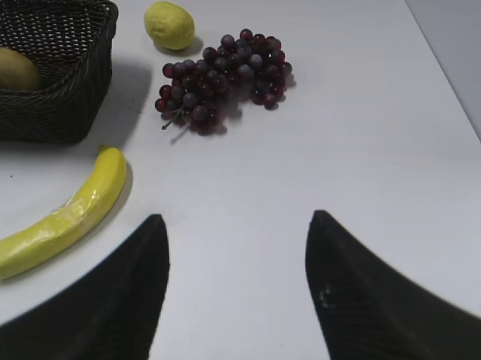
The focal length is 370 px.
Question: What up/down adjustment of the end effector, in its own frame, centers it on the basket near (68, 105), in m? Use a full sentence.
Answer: The TCP, moving up or down in the gripper's own frame to center on the basket near (68, 105), needs to go 0.026 meters down.

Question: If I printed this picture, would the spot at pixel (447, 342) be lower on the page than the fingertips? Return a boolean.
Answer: True.

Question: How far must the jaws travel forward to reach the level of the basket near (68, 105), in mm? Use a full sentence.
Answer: Projected onto the approach axis, the distance from the fingertips to the basket near (68, 105) comes to 272 millimeters.

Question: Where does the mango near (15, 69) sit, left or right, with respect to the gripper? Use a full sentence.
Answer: The mango near (15, 69) is positioned to the gripper's left.

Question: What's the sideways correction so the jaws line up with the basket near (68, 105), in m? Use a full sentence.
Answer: Compared with the fingertips, the basket near (68, 105) sits off to the side by 0.167 meters left.

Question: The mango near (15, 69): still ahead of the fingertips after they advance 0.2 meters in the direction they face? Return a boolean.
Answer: true

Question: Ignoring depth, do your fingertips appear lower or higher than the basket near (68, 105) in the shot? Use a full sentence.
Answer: The fingertips are lower in the shot.

